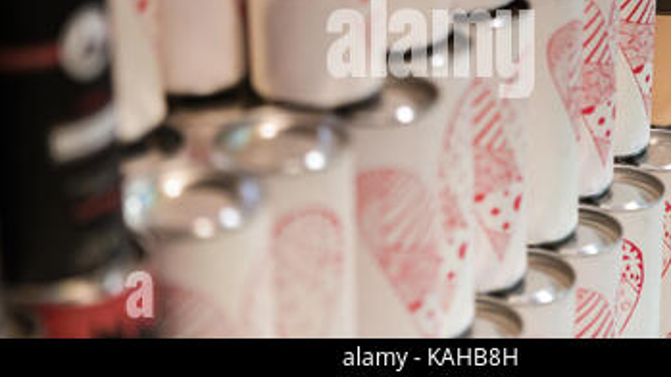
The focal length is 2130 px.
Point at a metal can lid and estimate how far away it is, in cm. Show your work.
Location: (279, 143)
Opposite edges: (214, 145), (347, 141)
Size in the image = sqrt((347 - 214)**2 + (145 - 141)**2) = 133 px
True size ~ 6.8 cm
Distance from the camera = focal length * true size / size in the image = 2130 * 6.8 / 133 = 108.9 cm
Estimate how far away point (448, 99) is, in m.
1.166
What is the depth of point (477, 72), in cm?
120.9
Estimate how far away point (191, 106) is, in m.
1.138
